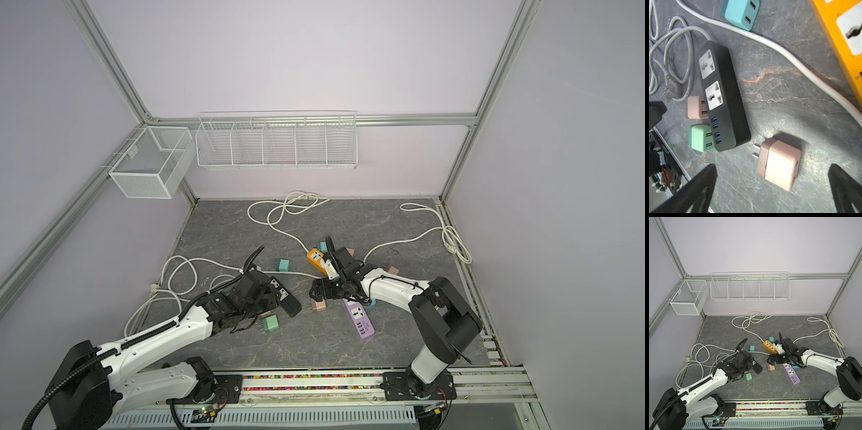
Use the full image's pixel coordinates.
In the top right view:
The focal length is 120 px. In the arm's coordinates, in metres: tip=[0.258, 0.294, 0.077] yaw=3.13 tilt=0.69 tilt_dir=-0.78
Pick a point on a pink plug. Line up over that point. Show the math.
Pink plug: at (779, 164)
Spot straight below the gripper: (791, 149)
Error right in the image ≈ -0.011 m
Error up in the image ≈ -0.014 m
Image right, in the arm's axes = (cos(yaw), sin(yaw)) = (cos(3.13), sin(3.13)) = (-1.000, 0.012)
Image up, in the arm's axes = (-sin(yaw), cos(yaw)) = (-0.012, -1.000)
Move = error right × image right + error up × image up = -0.011 × (-1.000, 0.012) + (-0.014) × (-0.012, -1.000) = (0.011, 0.014) m
Goal = tip + move = (0.258, 0.294) + (0.011, 0.014) = (0.269, 0.308) m
Length of the move = √(0.011² + 0.014²) = 0.018 m
Lined up to begin with (within 0.02 m)? 0.018 < 0.02, so yes
